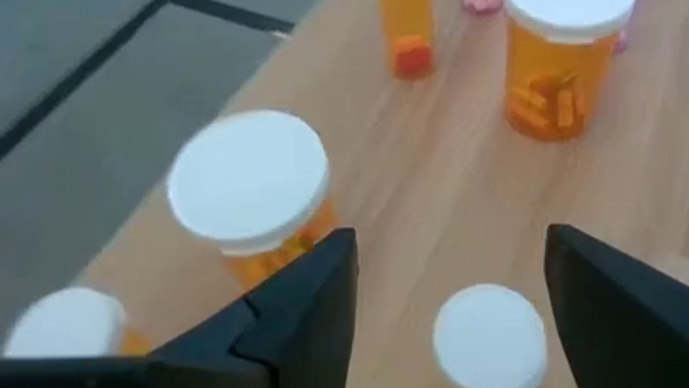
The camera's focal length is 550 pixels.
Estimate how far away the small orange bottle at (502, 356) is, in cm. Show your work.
Actual size: about 2.5 cm
Endpoints: (440, 369), (546, 347)
Size in pixels = sqrt((546 - 440)^2 + (369 - 347)^2) = 108 px
Depth = focal length * actual size / size in pixels = 550 * 2.5 / 108 = 12.7 cm
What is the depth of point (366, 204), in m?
0.225
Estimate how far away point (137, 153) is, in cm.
153.8
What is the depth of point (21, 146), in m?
1.585
